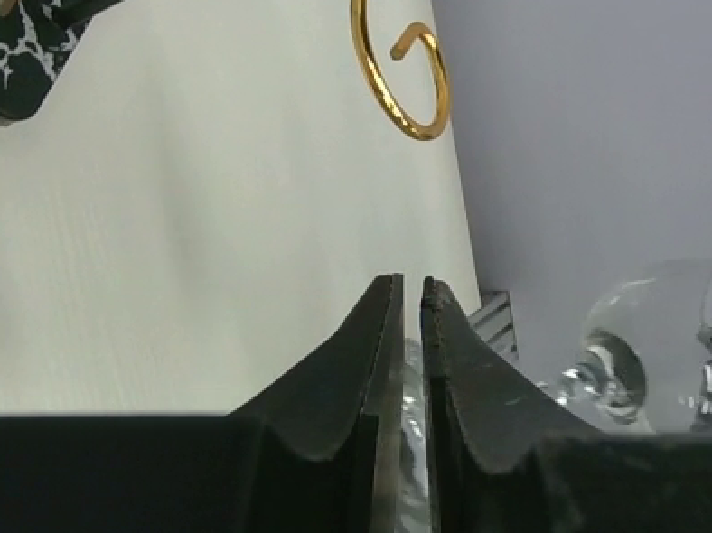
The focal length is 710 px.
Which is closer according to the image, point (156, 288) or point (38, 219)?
point (38, 219)

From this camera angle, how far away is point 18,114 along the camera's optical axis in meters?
0.385

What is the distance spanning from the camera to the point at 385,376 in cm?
10.6

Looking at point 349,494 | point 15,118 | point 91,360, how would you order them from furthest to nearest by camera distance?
point 91,360 > point 15,118 > point 349,494

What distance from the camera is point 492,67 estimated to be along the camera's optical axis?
0.845 meters

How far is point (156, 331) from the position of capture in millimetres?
475

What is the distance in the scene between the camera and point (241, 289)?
53.7 cm

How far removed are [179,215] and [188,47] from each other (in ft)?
0.400

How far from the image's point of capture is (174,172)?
1.610ft

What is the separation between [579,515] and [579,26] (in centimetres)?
83.3

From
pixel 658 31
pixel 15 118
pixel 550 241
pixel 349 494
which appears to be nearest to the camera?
pixel 349 494

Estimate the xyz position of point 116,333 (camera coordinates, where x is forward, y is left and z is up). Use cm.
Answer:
(45.1, 14.7, -4.0)

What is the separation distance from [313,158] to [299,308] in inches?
5.10

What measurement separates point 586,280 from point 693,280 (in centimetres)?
58.3

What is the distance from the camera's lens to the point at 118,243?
1.487ft

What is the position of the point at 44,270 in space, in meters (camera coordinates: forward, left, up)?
(0.413, 0.176, -0.001)

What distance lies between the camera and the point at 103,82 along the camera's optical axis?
44.7cm

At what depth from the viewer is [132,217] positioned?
1.517 feet

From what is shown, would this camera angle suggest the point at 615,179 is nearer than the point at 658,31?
No

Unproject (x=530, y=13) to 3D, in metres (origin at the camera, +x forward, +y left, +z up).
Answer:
(0.803, -0.206, 0.299)

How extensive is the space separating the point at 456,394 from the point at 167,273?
42.0 centimetres

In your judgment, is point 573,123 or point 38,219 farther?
point 573,123

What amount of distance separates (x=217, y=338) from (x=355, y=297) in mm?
169
